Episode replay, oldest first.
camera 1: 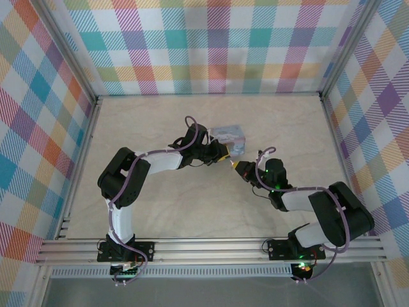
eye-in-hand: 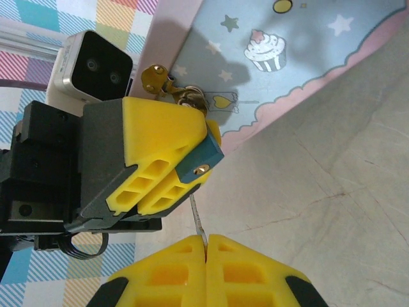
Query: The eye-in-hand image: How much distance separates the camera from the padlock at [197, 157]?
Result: 11.6 centimetres
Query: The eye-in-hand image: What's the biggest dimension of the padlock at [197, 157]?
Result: 2.6 centimetres
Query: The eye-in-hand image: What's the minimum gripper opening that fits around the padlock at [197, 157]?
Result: 1.3 centimetres
